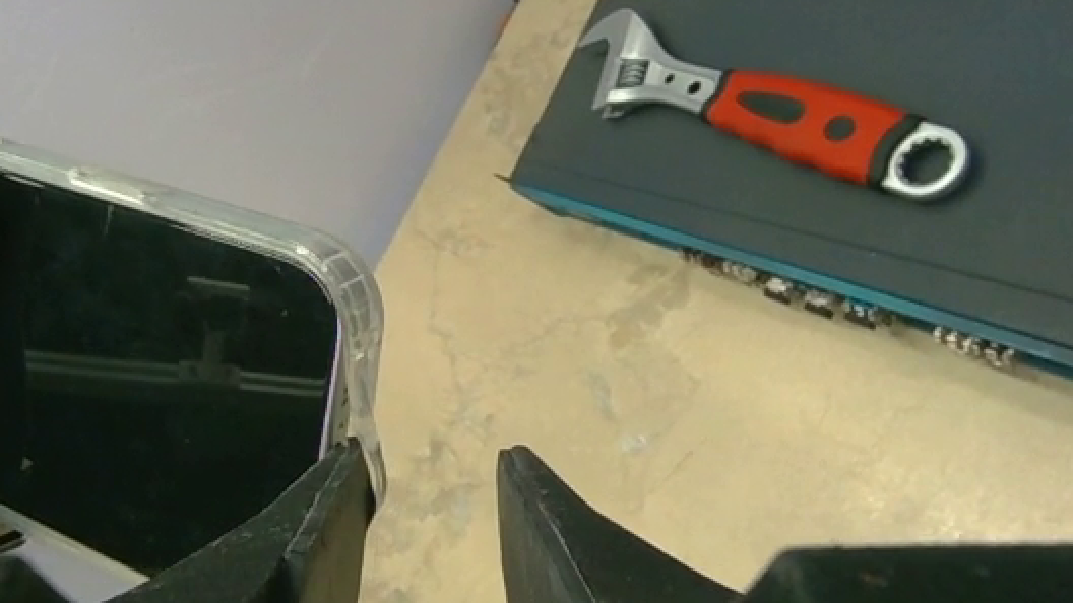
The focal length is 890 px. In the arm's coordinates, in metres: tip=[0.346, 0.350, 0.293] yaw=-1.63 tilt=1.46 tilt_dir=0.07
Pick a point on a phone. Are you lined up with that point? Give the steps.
Phone: at (167, 352)
Going straight down, the gripper lands at: (428, 409)
Offset right in the picture ≈ -0.028 m
Offset up in the picture ≈ 0.009 m
Picture right, in the arm's axes = (cos(yaw), sin(yaw)) = (cos(-1.63), sin(-1.63)) = (-0.059, -0.998)
Picture up, in the arm's axes = (-sin(yaw), cos(yaw)) = (0.998, -0.059)
Move = offset right × picture right + offset up × picture up = -0.028 × (-0.059, -0.998) + 0.009 × (0.998, -0.059) = (0.011, 0.027) m
Goal = tip + move = (0.346, 0.350) + (0.011, 0.027) = (0.357, 0.377) m
Distance to move = √(0.011² + 0.027²) = 0.029 m
Lined up (within 0.02 m)? 0.029 ≥ 0.02, so no
